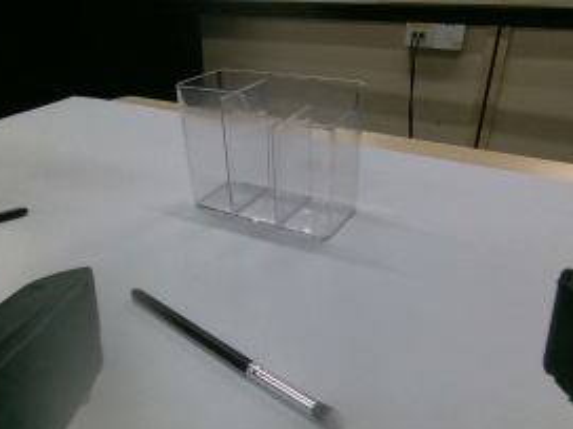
The organizer — depth? Reply in plain English.

That's 30.5 centimeters.

Width across the organizer, please. Reply in plain English.

I'd estimate 13.2 centimeters.

